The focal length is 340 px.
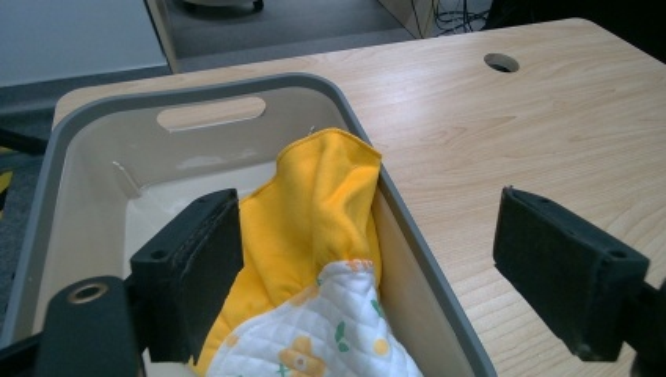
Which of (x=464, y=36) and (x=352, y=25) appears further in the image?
(x=352, y=25)

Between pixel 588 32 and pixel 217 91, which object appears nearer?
pixel 217 91

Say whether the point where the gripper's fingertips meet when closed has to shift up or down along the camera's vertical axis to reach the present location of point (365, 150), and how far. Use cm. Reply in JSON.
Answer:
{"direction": "up", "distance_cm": 3.0}

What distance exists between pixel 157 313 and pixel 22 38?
1554 millimetres

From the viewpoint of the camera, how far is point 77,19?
1150 millimetres

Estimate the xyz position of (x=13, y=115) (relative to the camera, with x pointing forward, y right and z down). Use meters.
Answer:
(1.185, -1.120, -0.257)

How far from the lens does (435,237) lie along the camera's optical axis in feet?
0.950

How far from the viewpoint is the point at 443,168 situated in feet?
1.115

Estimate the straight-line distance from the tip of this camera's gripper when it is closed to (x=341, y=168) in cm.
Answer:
8.0

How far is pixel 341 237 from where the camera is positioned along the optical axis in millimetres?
170

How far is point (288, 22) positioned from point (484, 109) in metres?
1.512

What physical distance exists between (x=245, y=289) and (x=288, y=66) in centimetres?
31.4

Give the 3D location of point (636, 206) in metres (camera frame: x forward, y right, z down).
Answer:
(0.327, 0.293, 0.017)

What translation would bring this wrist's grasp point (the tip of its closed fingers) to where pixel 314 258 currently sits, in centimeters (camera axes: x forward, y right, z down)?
(7.1, -1.9, 3.0)

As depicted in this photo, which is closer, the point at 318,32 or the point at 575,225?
the point at 575,225

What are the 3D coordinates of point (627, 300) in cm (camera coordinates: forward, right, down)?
(6.3, 5.5, 2.1)

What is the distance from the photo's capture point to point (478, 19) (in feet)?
5.321

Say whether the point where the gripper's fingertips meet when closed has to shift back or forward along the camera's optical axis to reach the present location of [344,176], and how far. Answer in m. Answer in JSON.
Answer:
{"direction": "forward", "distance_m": 0.079}

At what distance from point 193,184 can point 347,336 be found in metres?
0.207

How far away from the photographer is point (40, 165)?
1.103 meters

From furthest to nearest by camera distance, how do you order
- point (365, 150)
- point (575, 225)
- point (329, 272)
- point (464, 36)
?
point (464, 36) → point (365, 150) → point (329, 272) → point (575, 225)

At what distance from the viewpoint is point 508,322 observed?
24.9 cm

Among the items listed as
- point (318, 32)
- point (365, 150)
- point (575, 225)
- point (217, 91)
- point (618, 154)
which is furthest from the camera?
point (318, 32)

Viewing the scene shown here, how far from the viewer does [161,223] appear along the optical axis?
0.910 feet

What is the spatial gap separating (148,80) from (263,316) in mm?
331

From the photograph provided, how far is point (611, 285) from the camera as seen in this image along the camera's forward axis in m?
0.063

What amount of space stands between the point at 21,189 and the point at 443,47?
1.270m
